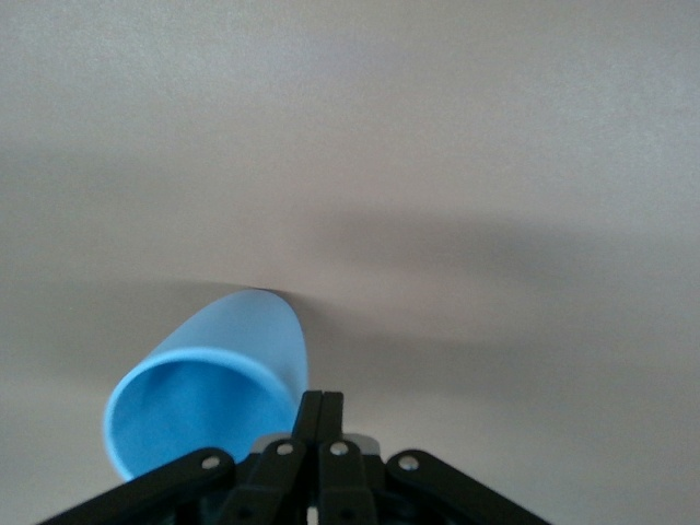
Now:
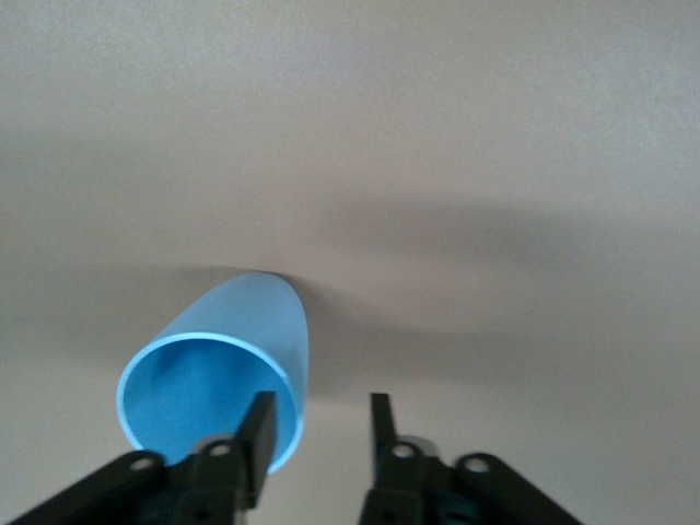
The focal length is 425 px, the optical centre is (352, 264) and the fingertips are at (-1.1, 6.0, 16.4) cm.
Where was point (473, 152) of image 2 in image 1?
[474, 166]
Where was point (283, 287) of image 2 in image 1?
[280, 304]
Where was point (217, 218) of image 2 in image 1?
[211, 233]
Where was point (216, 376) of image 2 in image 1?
[210, 397]
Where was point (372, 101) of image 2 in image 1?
[370, 114]
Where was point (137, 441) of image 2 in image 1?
[124, 467]
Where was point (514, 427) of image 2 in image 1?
[518, 447]
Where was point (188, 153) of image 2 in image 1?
[182, 168]
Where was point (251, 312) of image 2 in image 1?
[246, 330]
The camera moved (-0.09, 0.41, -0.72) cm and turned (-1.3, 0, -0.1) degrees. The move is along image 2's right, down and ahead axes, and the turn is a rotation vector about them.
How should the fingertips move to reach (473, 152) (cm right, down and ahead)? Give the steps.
Match in image 1: (474, 166)
Lens distortion: small
Without the rotation = (474, 166) rotated by (1.3, 0, 0.1) degrees = (475, 156)
Shift in y = 156 - 152 = 4 px, too small to triangulate
Depth ~ 24.3 cm
Right of the camera = (x - centre x) * depth / focal length = (473 - 352) * 24.3 / 425 = 6.9 cm
Down from the camera = (y - centre y) * depth / focal length = (152 - 264) * 24.3 / 425 = -6.4 cm
Offset = (right, down, depth) - fingertips = (6.9, -6.4, 24.3) - (-1.1, 6.0, 16.4) = (8.0, -12.4, 7.9) cm
Would the fingertips close on that exact spot? no
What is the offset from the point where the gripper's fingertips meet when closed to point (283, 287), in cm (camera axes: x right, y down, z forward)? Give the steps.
Match in image 1: (280, 304)
Lens distortion: small
Without the rotation = (280, 304) rotated by (1.3, 0, 0.1) degrees = (280, 294)
Shift in y = 294 - 287 = 7 px, too small to triangulate
Depth ~ 25.1 cm
Right of the camera = (x - centre x) * depth / focal length = (283 - 352) * 25.1 / 425 = -4.1 cm
Down from the camera = (y - centre y) * depth / focal length = (287 - 264) * 25.1 / 425 = 1.4 cm
Offset = (right, down, depth) - fingertips = (-4.1, 1.4, 25.1) - (-1.1, 6.0, 16.4) = (-3.0, -4.6, 8.7) cm
Would the fingertips close on that exact spot? no
